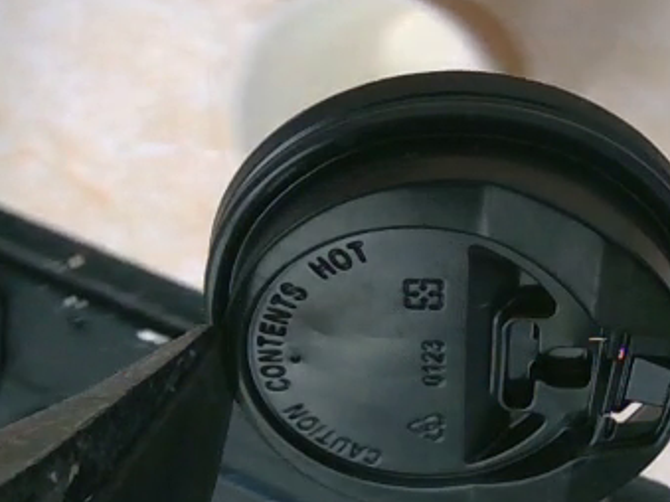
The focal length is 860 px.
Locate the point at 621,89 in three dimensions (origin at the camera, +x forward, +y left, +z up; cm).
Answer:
(30.1, -10.6, 5.9)

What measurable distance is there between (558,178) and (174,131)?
29.0cm

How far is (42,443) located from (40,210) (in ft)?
1.194

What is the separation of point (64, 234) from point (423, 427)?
33.6 centimetres

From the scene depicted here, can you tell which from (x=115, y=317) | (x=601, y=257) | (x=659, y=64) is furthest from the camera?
(x=115, y=317)

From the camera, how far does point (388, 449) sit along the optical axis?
14.4 centimetres

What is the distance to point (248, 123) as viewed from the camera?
0.266 metres

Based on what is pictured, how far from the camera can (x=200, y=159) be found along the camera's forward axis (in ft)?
1.284

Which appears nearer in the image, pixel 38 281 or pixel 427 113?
pixel 427 113

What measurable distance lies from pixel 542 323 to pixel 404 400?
2.6 cm

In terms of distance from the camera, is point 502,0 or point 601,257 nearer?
point 601,257

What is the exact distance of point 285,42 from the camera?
25.1 centimetres

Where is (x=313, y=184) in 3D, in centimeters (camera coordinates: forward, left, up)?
(13.1, 0.3, 1.0)

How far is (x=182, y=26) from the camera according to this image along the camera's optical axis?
0.370 metres

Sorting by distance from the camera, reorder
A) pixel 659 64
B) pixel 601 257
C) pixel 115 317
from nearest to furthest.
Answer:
pixel 601 257, pixel 659 64, pixel 115 317

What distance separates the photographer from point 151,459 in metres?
0.115

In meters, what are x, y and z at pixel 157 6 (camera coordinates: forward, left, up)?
(0.372, 0.073, 0.103)

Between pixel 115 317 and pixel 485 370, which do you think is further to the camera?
pixel 115 317

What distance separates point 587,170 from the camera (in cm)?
12.5

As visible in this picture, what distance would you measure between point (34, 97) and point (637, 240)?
35.3 cm

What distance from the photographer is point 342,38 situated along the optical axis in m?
0.244

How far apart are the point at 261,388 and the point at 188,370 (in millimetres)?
17

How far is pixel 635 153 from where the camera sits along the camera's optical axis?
0.125 meters
